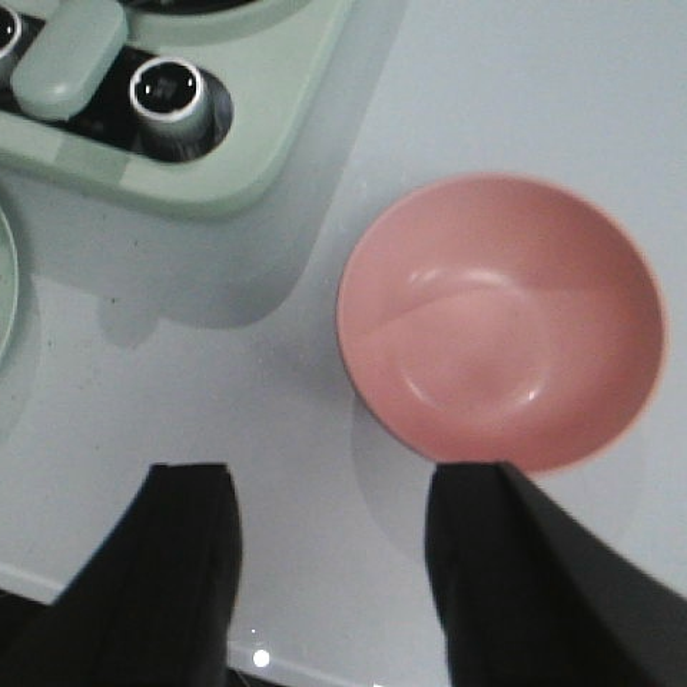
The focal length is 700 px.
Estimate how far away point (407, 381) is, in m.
0.323
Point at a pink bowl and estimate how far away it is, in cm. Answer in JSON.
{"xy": [500, 314], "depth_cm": 33.2}
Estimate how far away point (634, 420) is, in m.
0.275
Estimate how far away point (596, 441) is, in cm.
27.9
